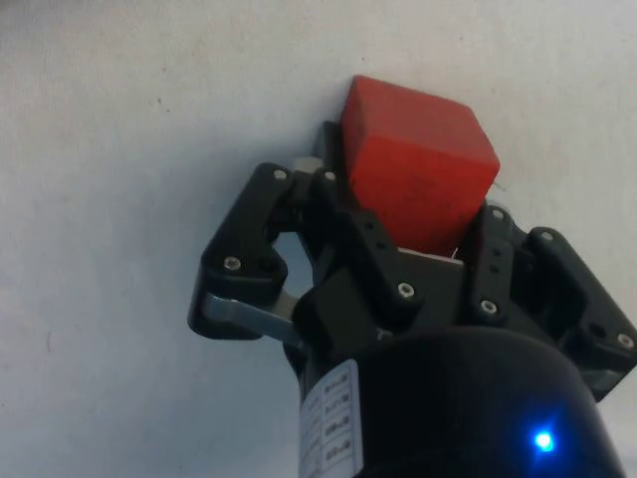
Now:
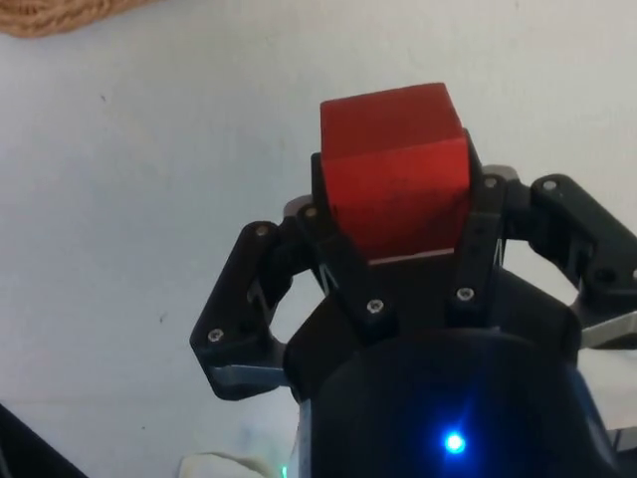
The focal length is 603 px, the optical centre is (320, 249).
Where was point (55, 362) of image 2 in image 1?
out of view
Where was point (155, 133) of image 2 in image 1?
[5, 276]
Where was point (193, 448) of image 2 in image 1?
out of view
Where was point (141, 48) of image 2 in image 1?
out of view
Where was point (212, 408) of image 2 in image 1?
out of view
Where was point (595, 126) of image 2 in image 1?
out of view
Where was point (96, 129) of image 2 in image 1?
out of view
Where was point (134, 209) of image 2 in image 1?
[6, 388]
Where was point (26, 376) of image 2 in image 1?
out of view
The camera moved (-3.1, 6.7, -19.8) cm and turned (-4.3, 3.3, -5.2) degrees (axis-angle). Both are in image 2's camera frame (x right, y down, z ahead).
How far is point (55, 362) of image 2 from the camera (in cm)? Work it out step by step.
In image 1: out of view, so can't triangulate
Depth ≈ 64.3 cm
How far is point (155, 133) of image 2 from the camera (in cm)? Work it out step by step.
In image 1: (5, 276)
Lens distortion: small
Without the rotation = (5, 276) rotated by (4.3, -3.3, 5.2) degrees = (-40, 200)
Shift in x = -40 - 155 = -195 px
Pixels from centre = -40 - 320 = -360 px
Depth = (focal length × move right - pixels from centre × move ahead) / shift = (603 × (-3.1) - (-360) × (-19.8)) / (-195) = (-1869.3 - 7128) / (-195) = -8997.3 / (-195) = 46.1 cm
